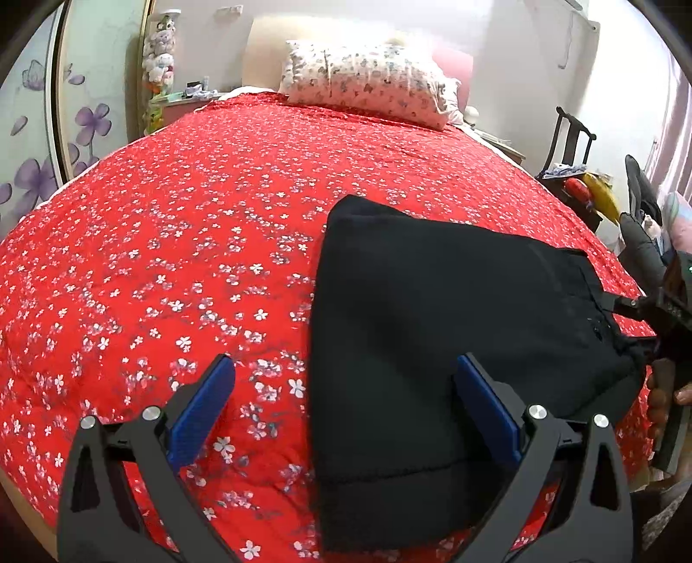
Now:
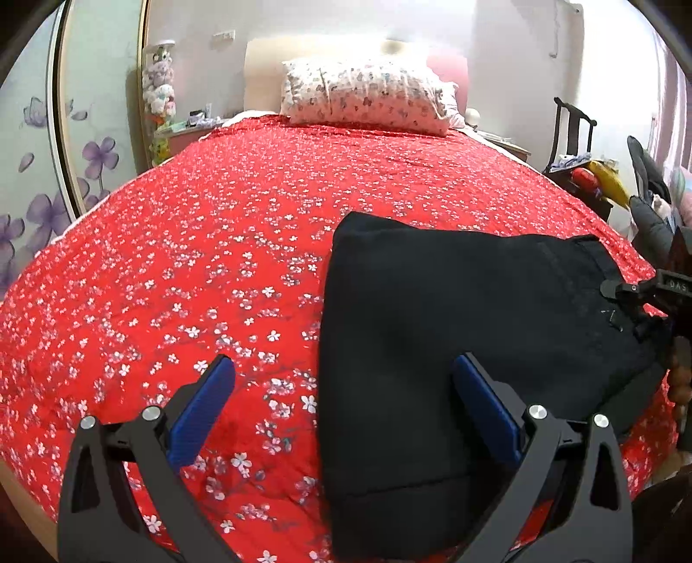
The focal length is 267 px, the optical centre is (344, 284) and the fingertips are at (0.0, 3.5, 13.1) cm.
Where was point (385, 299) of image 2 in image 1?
[379, 283]
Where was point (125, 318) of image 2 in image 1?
[107, 289]
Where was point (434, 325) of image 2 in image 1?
[427, 314]
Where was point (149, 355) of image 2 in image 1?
[130, 328]
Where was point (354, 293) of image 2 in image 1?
[347, 276]
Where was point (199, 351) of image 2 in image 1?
[182, 326]
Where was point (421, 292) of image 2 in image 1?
[415, 280]
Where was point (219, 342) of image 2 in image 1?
[203, 318]
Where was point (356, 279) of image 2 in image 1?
[350, 261]
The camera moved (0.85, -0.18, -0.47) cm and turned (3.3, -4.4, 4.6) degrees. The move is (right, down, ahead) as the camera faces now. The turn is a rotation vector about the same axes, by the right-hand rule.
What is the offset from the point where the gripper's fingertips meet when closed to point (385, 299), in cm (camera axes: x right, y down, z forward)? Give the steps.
Match in image 1: (379, 283)
Lens distortion: small
Corrected for the turn = (379, 283) rotated by (-3.3, 4.4, -4.6) degrees = (401, 295)
Shift in x = 401 − 385 = 16 px
Pixels from centre = 401 − 344 = 57 px
Depth = (focal length × move right − pixels from centre × move ahead) / shift = (267 × 0.85 − 57 × (-0.47)) / 16 = (226.95 − (-26.79)) / 16 = 253.74 / 16 = 15.9 cm
Right of the camera = (x − centre x) × depth / focal length = (385 − 344) × 15.9 / 267 = 2.4 cm
Down from the camera = (y − centre y) × depth / focal length = (299 − 284) × 15.9 / 267 = 0.9 cm
From the fingertips = (right, down, depth) − fingertips = (2.4, 0.9, 15.9) − (0.0, 3.5, 13.1) = (2.4, -2.6, 2.8) cm
Between the fingers? no
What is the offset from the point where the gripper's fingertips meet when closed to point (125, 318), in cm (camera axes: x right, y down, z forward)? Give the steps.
Match in image 1: (107, 289)
Lens distortion: too large to triangulate
Depth ≈ 17.1 cm
Right of the camera ≈ -18.9 cm
Down from the camera ≈ 3.0 cm
From the fingertips = (right, down, depth) − fingertips = (-18.9, 3.0, 17.1) − (0.0, 3.5, 13.1) = (-18.9, -0.5, 4.0) cm
Between the fingers? no
